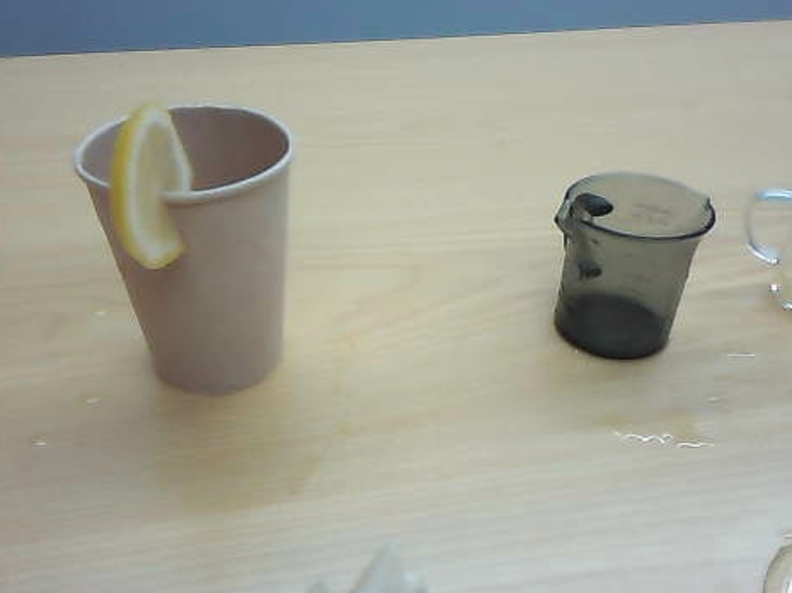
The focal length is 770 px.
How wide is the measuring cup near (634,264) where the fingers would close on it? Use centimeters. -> approximately 5.0 centimeters
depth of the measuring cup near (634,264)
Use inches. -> approximately 11.9 inches
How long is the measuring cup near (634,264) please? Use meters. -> approximately 0.081 meters
